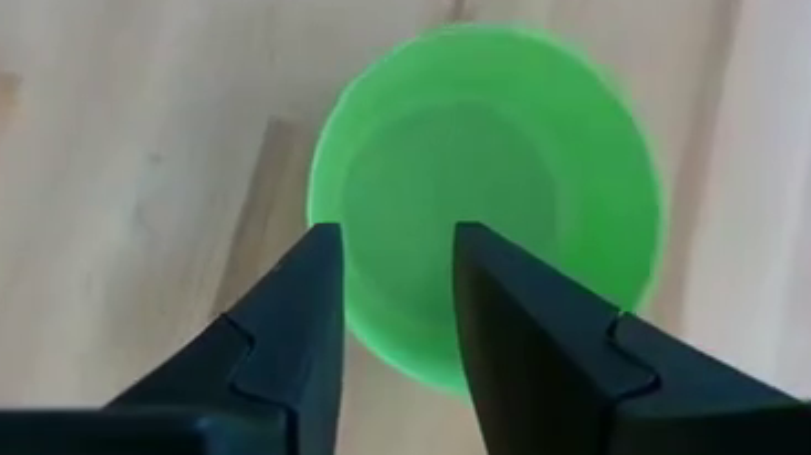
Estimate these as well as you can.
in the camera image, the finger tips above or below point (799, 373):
above
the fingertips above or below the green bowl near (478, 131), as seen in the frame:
below
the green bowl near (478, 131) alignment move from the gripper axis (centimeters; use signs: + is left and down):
-3.9, 3.7
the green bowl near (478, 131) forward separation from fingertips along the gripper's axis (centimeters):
16.2
